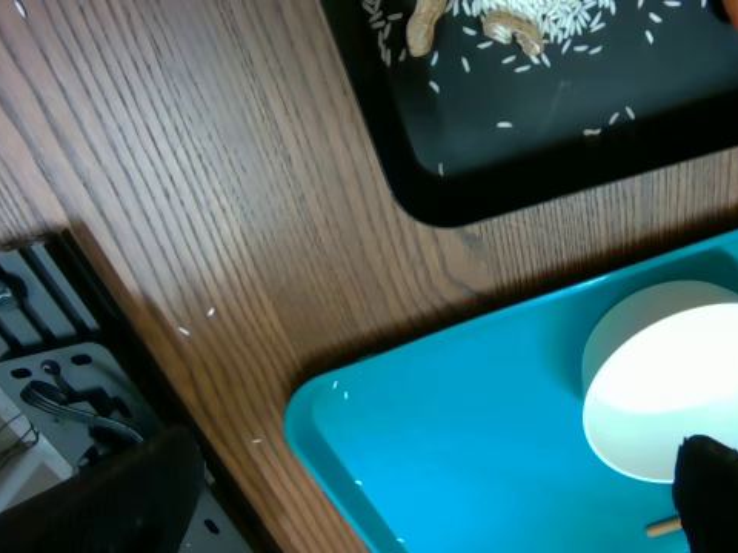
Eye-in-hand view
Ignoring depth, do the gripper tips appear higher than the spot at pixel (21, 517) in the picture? Yes.
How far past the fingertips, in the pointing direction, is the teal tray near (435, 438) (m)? 0.179 meters.
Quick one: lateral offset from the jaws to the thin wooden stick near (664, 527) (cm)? Right 17.1 centimeters.
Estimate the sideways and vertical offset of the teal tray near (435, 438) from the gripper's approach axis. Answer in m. Left 0.002 meters and down 0.168 meters.
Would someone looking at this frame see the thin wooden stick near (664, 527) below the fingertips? Yes.
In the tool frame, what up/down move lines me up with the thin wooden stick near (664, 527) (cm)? Down 26.3 centimeters.
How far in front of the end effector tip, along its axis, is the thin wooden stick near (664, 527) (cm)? 18.3 centimeters.
